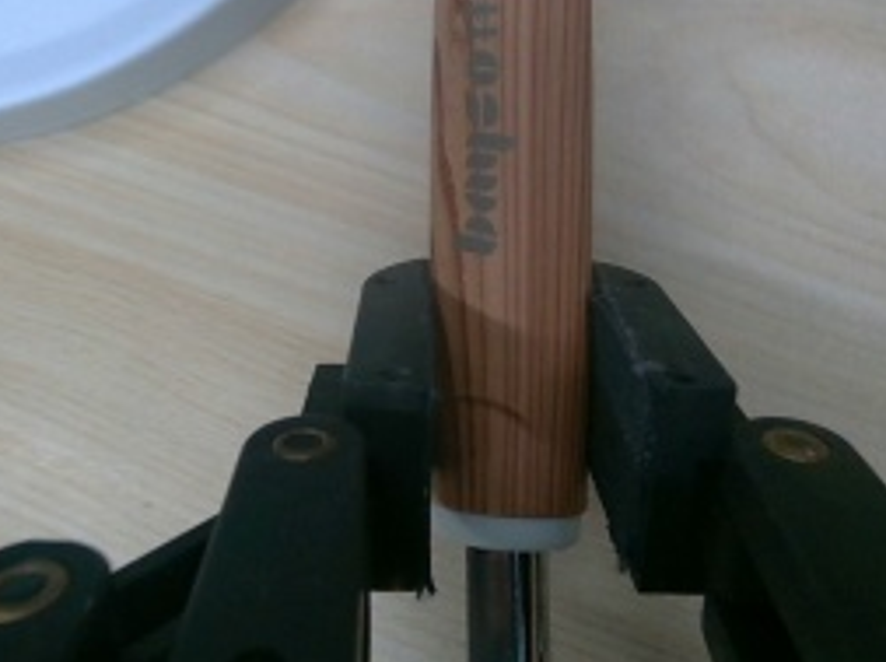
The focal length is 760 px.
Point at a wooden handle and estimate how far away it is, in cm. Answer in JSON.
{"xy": [513, 57], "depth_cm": 8.3}
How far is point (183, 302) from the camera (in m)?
0.14
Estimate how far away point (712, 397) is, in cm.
6.9
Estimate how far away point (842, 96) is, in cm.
13.0
